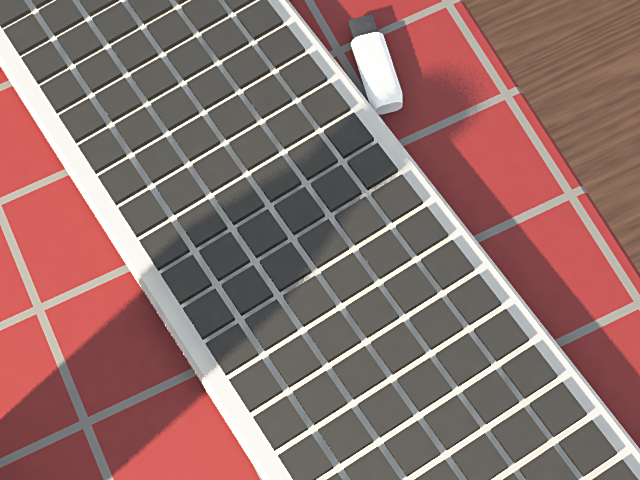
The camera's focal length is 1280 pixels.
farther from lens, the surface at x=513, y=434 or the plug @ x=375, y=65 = plug @ x=375, y=65
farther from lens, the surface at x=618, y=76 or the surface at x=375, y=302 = surface at x=618, y=76
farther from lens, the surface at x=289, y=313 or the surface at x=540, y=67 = surface at x=540, y=67
